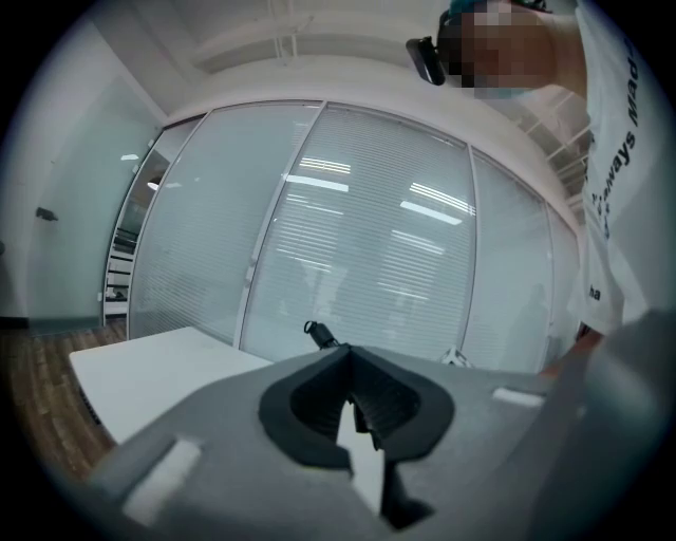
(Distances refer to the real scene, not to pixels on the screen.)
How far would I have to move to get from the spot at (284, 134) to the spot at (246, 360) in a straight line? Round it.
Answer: Approximately 131 centimetres
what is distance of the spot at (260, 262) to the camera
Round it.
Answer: Approximately 72 centimetres
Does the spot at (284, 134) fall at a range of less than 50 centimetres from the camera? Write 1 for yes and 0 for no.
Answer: 0
